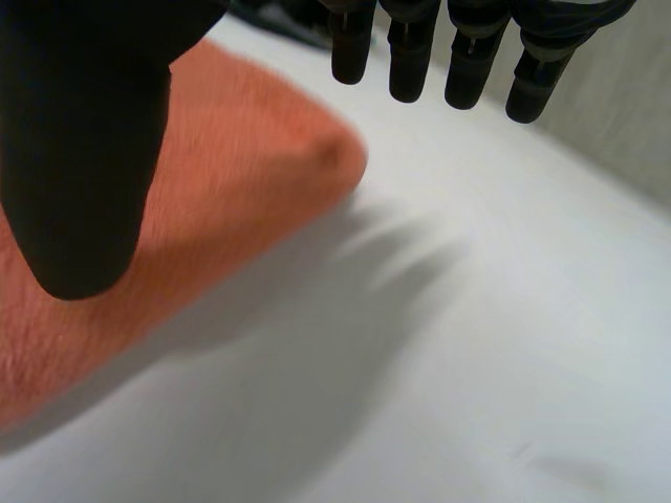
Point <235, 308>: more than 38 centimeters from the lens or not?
No
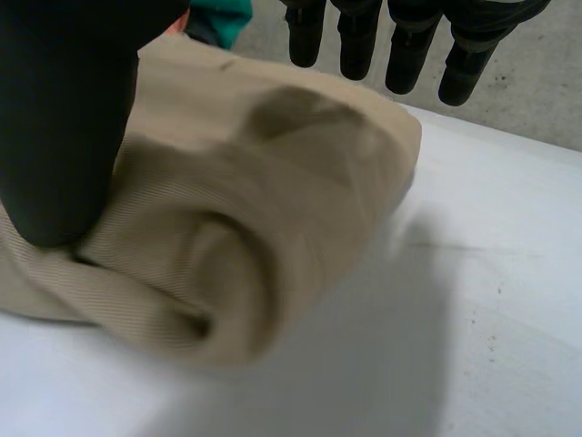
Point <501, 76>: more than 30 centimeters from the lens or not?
Yes
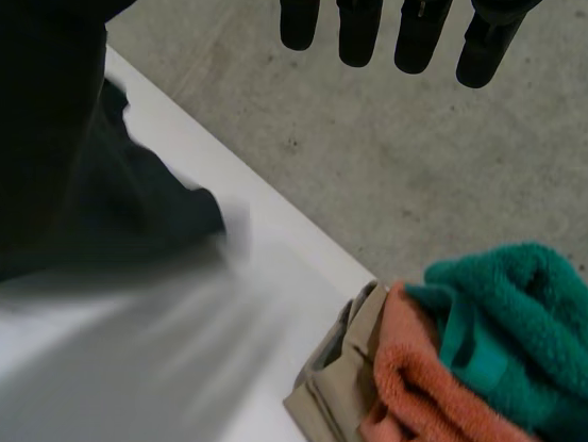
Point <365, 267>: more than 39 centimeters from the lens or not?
Yes
